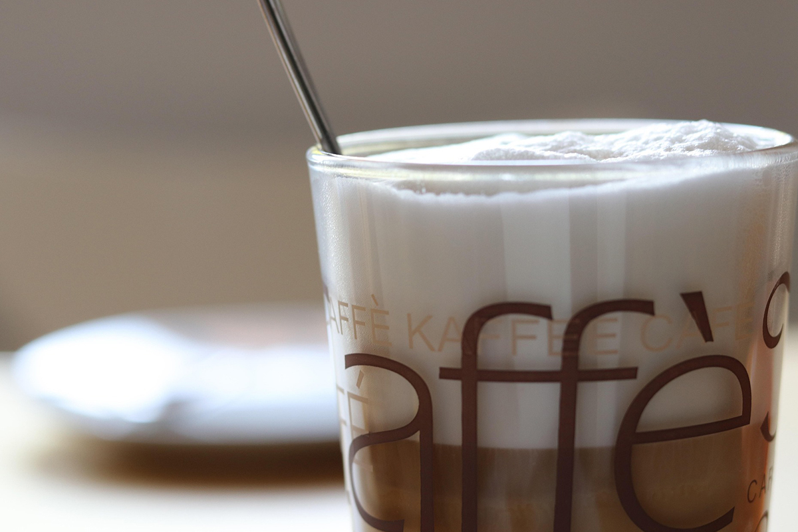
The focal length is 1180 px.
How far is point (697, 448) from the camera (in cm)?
19.8
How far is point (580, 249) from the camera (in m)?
0.19
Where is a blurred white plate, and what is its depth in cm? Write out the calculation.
Location: (191, 376)
Endpoints: (13, 372), (332, 379)
Size in pixels = sqrt((332 - 13)**2 + (379 - 372)**2) = 319 px
Physical size ~ 9.5 cm
Depth = focal length * physical size / size in pixels = 1180 * 9.5 / 319 = 35.1 cm
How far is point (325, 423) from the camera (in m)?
0.30
